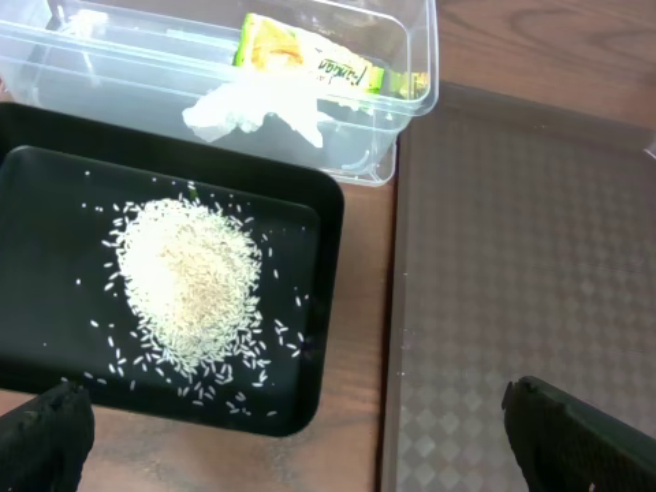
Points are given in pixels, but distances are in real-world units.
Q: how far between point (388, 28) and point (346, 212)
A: 15.6 centimeters
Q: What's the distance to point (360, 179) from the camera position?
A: 37.8 centimeters
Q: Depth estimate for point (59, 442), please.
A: 8.0 centimeters
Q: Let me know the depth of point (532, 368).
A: 35.3 centimeters
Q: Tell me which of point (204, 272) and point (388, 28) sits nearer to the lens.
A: Point (204, 272)
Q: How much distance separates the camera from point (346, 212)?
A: 37.0 centimeters
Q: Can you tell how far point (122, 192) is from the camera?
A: 33.0 centimeters
